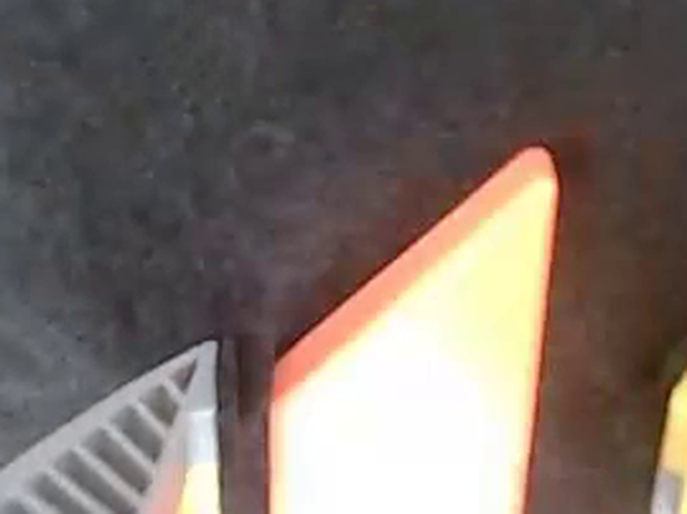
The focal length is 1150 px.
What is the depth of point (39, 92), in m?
0.109
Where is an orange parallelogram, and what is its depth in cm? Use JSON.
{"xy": [408, 474], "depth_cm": 12.0}
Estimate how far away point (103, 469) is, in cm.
10.4
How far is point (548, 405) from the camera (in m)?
0.121
